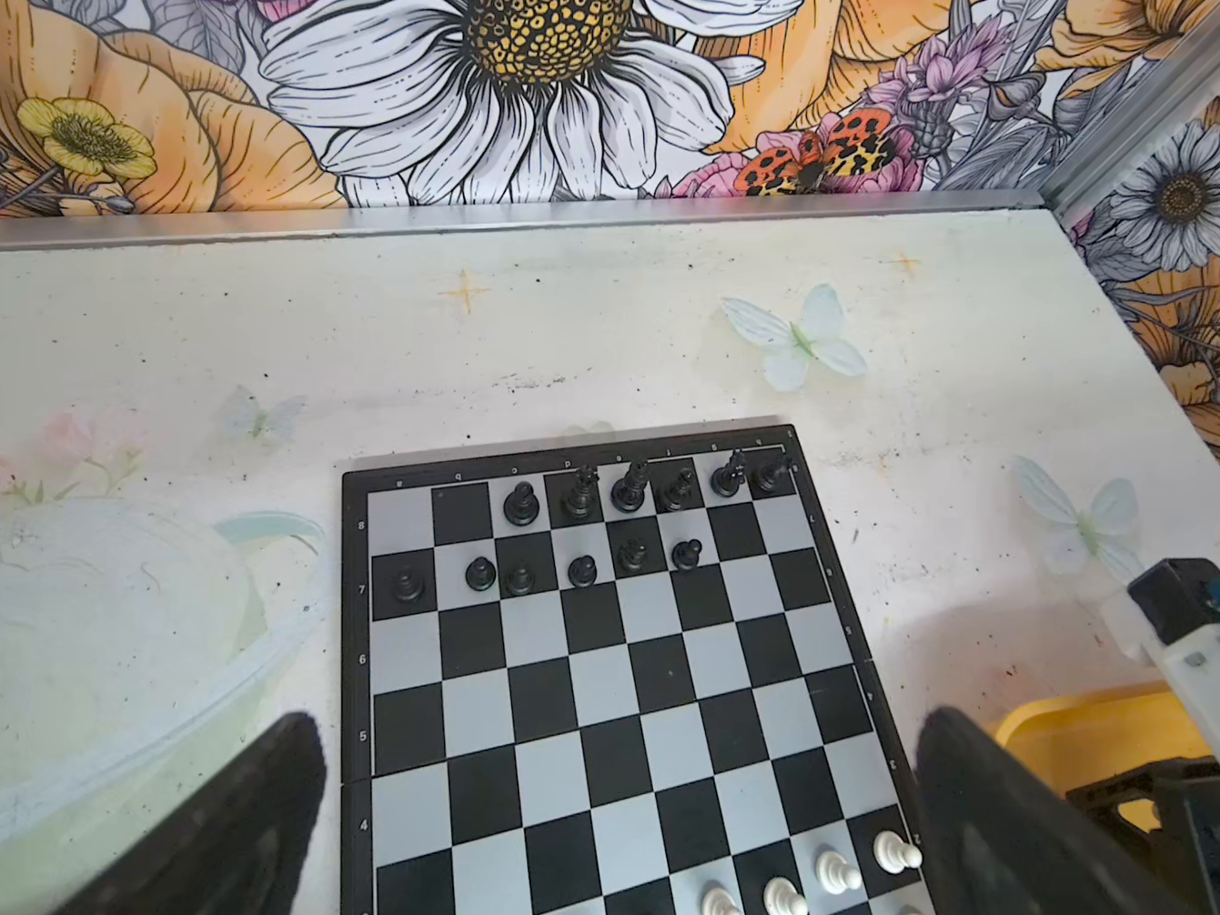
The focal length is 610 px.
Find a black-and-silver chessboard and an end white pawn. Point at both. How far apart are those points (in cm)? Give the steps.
Black-and-silver chessboard: at (630, 740), depth ≈ 30.9 cm
End white pawn: at (837, 872), depth ≈ 29.0 cm
Gap across the image ≈ 10.9 cm
Depth gap = 30.9 - 29.0 = 1.9 cm
Total distance = sqrt(gap across the image^2 + depth gap^2) = sqrt(10.9^2 + 1.9^2) = 11.1 cm
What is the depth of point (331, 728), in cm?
30.0
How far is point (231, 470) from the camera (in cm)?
34.6
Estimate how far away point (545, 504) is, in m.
0.356
